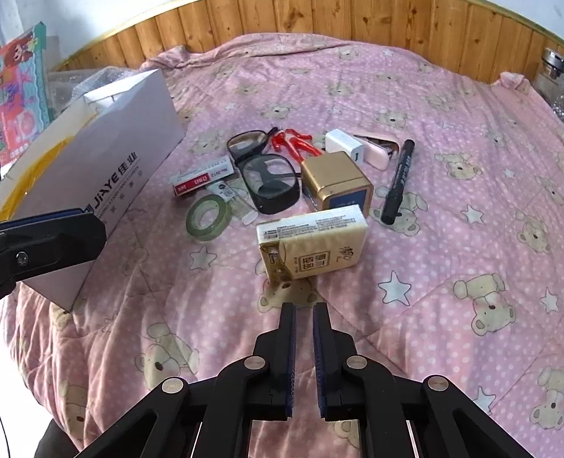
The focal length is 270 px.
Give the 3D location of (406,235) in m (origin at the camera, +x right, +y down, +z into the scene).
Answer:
(0.114, 0.005, 0.224)

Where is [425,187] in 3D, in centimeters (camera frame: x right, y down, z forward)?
(15.5, -4.7, 25.6)

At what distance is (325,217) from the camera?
7.19 inches

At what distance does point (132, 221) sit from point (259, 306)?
0.651 feet

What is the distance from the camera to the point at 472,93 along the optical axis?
0.40 m

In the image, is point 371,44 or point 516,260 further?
point 371,44

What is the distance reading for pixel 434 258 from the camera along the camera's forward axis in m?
0.20

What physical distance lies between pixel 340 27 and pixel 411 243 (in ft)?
1.87

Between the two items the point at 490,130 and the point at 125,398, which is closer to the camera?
the point at 125,398

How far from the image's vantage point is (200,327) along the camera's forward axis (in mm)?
197

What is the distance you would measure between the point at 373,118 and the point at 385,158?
121 mm

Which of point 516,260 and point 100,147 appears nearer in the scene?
point 516,260

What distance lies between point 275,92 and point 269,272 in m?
0.37

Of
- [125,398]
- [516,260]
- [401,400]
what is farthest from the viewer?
[516,260]

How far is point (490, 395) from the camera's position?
123 millimetres

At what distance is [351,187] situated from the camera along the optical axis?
0.21 meters

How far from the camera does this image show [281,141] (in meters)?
0.33

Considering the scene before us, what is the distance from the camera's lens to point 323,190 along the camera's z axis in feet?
0.69

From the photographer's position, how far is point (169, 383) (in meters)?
0.06

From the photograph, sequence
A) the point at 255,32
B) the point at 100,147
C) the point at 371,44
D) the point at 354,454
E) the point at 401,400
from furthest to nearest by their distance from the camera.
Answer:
the point at 255,32, the point at 371,44, the point at 100,147, the point at 354,454, the point at 401,400

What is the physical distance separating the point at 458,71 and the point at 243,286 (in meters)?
0.69

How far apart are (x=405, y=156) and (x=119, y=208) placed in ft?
1.16

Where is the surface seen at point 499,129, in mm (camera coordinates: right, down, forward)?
(367, -180, 316)
